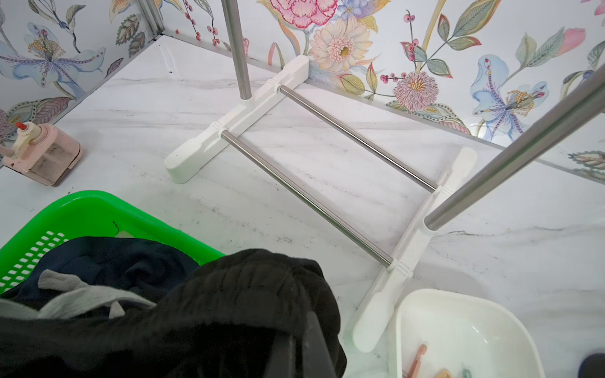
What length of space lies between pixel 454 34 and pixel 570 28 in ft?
0.507

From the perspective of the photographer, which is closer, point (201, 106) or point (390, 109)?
point (201, 106)

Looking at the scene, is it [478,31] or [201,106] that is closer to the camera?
[478,31]

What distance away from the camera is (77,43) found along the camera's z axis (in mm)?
552

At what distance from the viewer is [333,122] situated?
1.653ft

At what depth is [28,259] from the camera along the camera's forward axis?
294 millimetres

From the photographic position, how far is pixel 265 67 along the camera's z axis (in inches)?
25.08

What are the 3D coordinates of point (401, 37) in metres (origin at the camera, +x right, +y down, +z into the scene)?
(0.194, -0.277, 0.483)

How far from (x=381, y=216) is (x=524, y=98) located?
35.9 cm

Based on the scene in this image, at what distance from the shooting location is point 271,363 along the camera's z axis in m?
0.068

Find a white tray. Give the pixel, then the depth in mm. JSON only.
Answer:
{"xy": [483, 321], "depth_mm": 331}

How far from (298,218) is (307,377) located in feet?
1.163

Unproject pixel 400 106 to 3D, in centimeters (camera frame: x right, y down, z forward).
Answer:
(23.1, -18.2, 58.3)

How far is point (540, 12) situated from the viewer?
15.05 inches

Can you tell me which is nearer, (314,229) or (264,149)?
(314,229)

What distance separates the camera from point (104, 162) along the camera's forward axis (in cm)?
45.4

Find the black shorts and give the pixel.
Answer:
(250, 283)

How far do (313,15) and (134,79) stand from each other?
43.6cm

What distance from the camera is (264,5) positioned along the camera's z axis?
0.540 metres

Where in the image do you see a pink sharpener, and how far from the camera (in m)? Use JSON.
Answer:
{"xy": [41, 152], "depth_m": 0.389}
